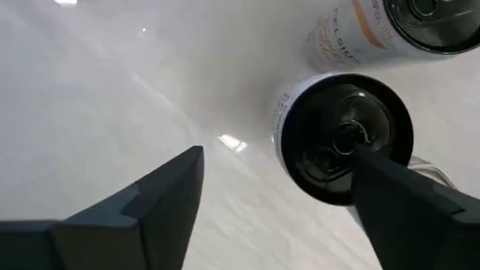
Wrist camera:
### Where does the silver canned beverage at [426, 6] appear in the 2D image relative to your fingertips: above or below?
above

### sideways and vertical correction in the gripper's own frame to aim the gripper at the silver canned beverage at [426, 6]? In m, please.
right by 0.059 m; up by 0.056 m

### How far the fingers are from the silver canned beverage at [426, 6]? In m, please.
0.086 m

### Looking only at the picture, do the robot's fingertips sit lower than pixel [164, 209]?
no

